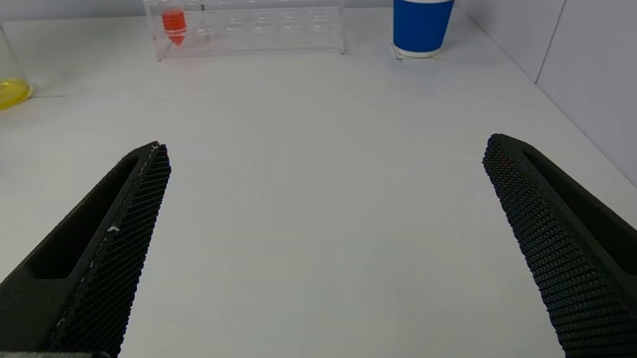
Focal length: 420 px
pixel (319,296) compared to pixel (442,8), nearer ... Pixel (319,296)
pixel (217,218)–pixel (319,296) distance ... 98 mm
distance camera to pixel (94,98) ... 439 mm
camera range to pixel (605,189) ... 329 mm
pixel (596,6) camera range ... 363 mm
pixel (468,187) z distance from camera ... 329 mm
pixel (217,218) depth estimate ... 301 mm
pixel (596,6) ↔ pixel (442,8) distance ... 149 mm
